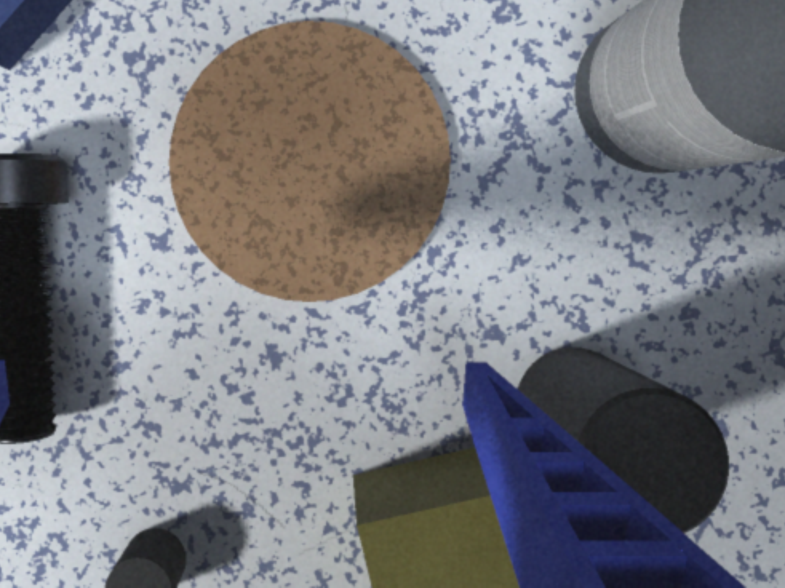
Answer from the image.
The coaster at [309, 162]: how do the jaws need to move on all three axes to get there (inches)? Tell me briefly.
I'd say 0.7 in right, 0.8 in up and 3.7 in forward.
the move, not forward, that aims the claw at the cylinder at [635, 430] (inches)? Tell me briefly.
I'd say 3.5 in right and 0.8 in down.
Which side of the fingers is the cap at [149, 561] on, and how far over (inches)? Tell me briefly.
Probably 1.1 in left.
